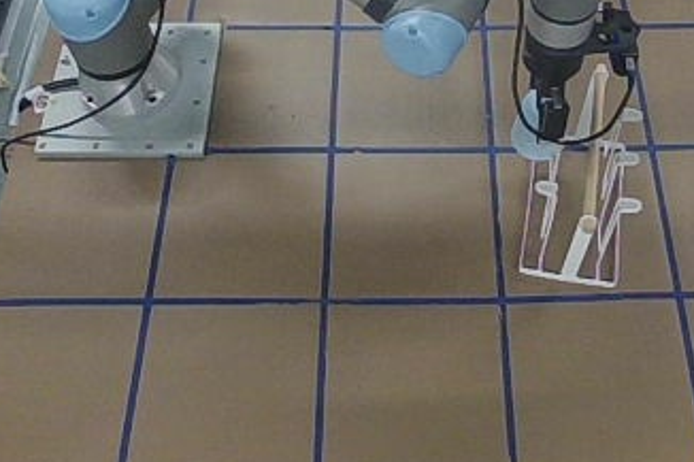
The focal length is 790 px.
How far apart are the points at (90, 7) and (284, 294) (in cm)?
45.2
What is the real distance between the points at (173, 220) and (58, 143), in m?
0.225
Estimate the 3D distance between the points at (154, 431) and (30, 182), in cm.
42.8
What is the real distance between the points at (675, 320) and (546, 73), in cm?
38.4
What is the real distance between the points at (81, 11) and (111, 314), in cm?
39.9
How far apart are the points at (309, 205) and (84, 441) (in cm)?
42.0
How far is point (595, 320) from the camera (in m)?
1.043
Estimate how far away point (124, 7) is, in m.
1.039
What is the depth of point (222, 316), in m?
1.054
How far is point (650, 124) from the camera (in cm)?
119.8
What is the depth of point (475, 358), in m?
1.023
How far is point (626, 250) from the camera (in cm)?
109.3
